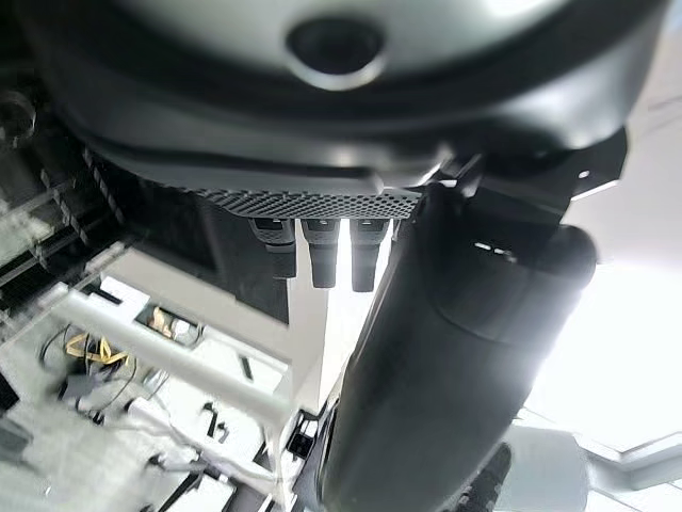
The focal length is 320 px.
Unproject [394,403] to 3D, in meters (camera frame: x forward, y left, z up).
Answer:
(0.074, -0.009, -0.031)

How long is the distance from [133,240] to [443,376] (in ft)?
1.522

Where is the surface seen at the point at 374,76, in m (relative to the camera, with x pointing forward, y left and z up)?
(0.052, -0.003, 0.031)

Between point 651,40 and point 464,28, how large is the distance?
28 mm

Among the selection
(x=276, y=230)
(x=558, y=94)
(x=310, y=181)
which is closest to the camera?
(x=558, y=94)

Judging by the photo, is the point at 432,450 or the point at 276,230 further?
the point at 276,230

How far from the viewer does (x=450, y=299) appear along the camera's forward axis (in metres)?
0.061

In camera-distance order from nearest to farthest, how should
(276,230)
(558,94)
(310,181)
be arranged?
(558,94) → (310,181) → (276,230)

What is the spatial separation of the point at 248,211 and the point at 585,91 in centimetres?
9.0

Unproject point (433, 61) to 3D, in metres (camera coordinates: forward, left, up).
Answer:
(0.049, -0.012, 0.031)

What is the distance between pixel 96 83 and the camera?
50mm

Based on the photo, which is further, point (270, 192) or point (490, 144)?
point (270, 192)

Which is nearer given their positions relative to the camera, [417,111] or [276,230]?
[417,111]

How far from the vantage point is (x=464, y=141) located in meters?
0.057

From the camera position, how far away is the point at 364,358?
0.080m

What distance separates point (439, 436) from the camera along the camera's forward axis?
7.5 centimetres

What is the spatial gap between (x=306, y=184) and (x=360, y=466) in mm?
79

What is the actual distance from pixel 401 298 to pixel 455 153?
0.099ft

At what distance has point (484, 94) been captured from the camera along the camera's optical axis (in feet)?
0.167

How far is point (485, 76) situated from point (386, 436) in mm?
79

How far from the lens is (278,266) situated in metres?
0.182

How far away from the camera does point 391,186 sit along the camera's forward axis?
0.240ft

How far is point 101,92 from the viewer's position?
2.01 inches
